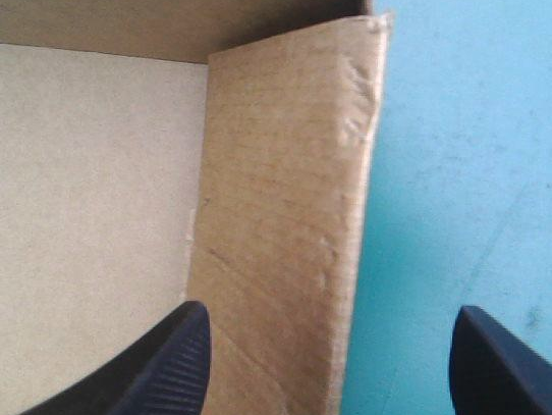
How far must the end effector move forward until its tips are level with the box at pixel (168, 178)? 4.4 inches
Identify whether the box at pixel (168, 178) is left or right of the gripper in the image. left
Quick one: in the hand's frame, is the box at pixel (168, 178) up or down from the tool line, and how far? up by 0.2 inches
